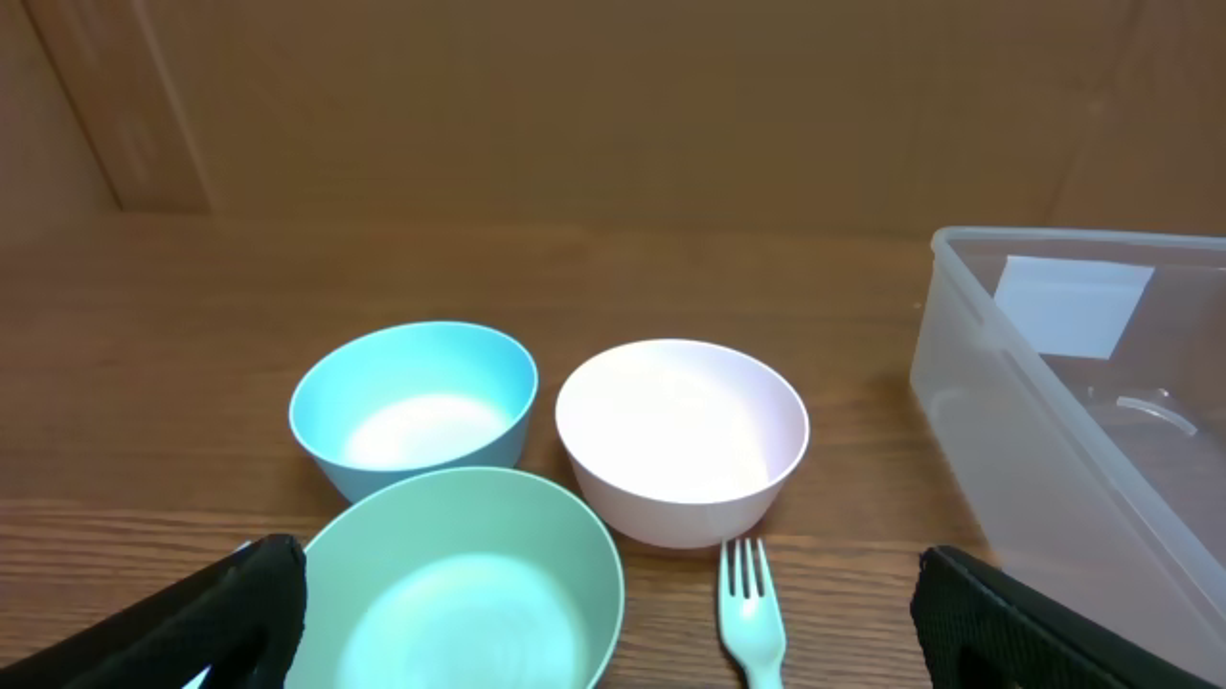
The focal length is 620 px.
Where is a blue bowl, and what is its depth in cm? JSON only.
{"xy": [410, 404], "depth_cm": 36.0}
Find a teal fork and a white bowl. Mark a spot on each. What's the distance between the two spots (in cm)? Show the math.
Teal fork: pixel (751, 619), depth ≈ 24.6 cm
White bowl: pixel (682, 420), depth ≈ 34.4 cm
Gap in the image plane ≈ 7.0 cm
Depth gap = 34.4 - 24.6 = 9.8 cm
Straight-line distance = √(gap in the image plane² + depth gap²) = √(7.0² + 9.8²) = 12.0 cm
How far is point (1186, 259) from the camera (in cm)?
34.2
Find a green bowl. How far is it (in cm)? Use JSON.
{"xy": [466, 586], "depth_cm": 26.2}
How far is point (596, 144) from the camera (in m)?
0.56
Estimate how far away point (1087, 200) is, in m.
0.56
